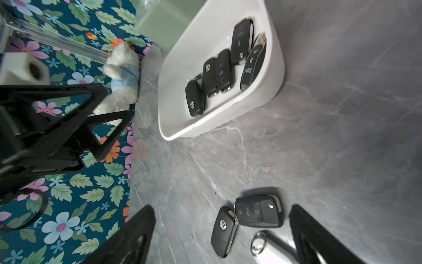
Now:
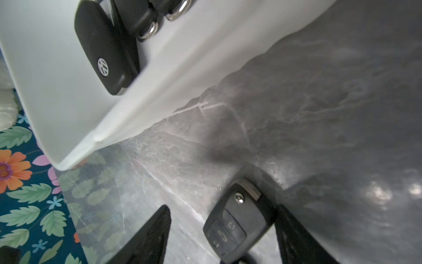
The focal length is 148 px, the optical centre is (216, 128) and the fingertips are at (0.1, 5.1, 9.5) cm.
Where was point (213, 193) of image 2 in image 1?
[224, 171]
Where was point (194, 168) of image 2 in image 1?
[218, 157]
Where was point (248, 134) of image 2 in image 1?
[243, 142]
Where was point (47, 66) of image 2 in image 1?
[169, 100]
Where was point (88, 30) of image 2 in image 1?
[190, 90]
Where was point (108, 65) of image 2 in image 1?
[194, 104]
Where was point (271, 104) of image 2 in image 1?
[252, 130]
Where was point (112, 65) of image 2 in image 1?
[196, 104]
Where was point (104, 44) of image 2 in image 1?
[195, 97]
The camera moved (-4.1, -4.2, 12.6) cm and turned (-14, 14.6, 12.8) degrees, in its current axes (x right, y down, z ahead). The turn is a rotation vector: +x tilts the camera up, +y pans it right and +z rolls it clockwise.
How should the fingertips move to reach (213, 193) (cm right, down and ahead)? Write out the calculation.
Match in image 1: (224, 171)
Lens distortion: small
With the camera's turn undone = (224, 171) rotated by (14, -14.6, -12.8) degrees = (192, 136)
Parallax in y = 136 − 193 = -57 px
Pixels from centre = 136 − 128 = 8 px
Depth = (focal length × move down − pixels from centre × move ahead) / parallax = (148 × (-4.2) − 8 × 12.6) / (-57) = (-621.6 − 100.8) / (-57) = -722.4 / (-57) = 12.7 cm
Right of the camera ≈ -0.3 cm
Down from the camera ≈ 5.2 cm
From the fingertips = (right, down, depth) − fingertips = (-0.3, 5.2, 12.7) − (0.1, 5.1, 9.5) = (-0.4, 0.1, 3.2) cm
Between the fingers? no
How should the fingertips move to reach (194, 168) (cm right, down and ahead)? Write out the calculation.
Match in image 1: (218, 157)
Lens distortion: small
With the camera's turn undone = (218, 157) rotated by (14, -14.6, -12.8) degrees = (182, 124)
Parallax in y = 124 − 168 = -44 px
Pixels from centre = 124 − 128 = -4 px
Depth = (focal length × move down − pixels from centre × move ahead) / parallax = (148 × (-4.2) − (-4) × 12.6) / (-44) = (-621.6 − (-50.4)) / (-44) = -571.2 / (-44) = 13.0 cm
Right of the camera ≈ -1.9 cm
Down from the camera ≈ 3.3 cm
From the fingertips = (right, down, depth) − fingertips = (-1.9, 3.3, 13.0) − (0.1, 5.1, 9.5) = (-2.0, -1.8, 3.5) cm
Between the fingers? no
